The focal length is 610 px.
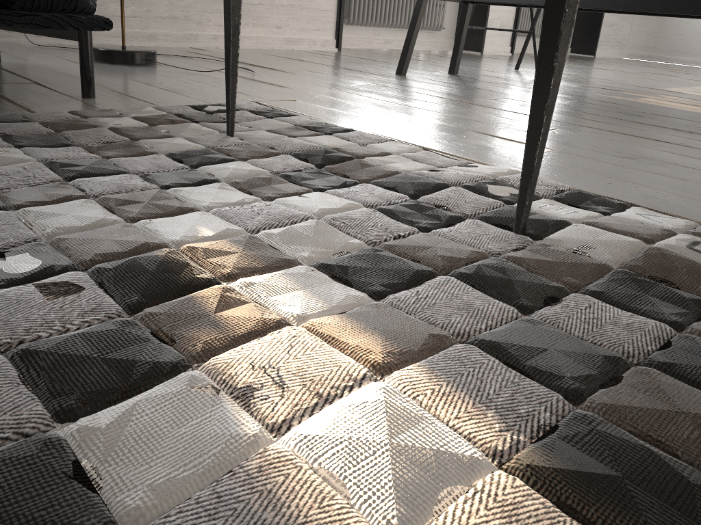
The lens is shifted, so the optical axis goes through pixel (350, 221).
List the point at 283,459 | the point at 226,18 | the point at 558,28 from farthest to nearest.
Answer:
the point at 226,18 > the point at 558,28 > the point at 283,459

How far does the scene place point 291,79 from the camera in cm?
244

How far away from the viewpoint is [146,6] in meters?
3.32

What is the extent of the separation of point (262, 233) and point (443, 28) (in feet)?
16.7

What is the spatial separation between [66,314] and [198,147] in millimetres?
674

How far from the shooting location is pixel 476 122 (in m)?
1.81

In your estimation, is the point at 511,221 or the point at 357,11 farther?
the point at 357,11

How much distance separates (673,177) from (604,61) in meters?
5.61

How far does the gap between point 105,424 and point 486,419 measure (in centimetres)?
26

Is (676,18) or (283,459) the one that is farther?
(676,18)

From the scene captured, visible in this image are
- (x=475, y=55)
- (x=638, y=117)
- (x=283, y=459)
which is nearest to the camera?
(x=283, y=459)

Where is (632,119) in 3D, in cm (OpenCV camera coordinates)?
(101, -36, 217)

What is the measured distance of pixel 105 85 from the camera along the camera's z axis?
1.89 metres

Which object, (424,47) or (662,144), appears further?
(424,47)

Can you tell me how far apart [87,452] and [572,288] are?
1.66 ft

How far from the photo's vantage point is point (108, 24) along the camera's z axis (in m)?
1.58

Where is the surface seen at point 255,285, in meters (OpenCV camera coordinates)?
(-0.09, 0.06, 0.59)

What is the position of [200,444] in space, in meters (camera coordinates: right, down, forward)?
(-0.09, 0.14, 0.38)

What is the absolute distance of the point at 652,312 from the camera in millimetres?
613

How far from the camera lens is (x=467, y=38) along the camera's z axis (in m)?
5.60

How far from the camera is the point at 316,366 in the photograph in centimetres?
46

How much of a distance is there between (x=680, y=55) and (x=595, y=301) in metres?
7.84

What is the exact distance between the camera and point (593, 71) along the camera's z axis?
4579mm
